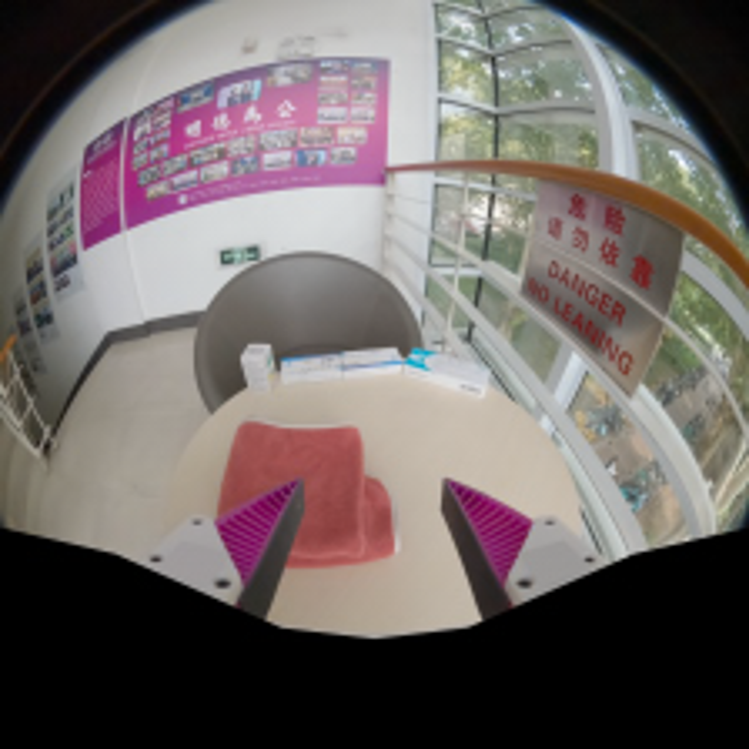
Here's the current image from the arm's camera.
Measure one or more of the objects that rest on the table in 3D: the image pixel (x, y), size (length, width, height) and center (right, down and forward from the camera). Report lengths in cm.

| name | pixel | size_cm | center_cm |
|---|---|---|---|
| red towel | [346, 513] | [20.1, 16.9, 5.1] | [-8.2, 14.0, 31.2] |

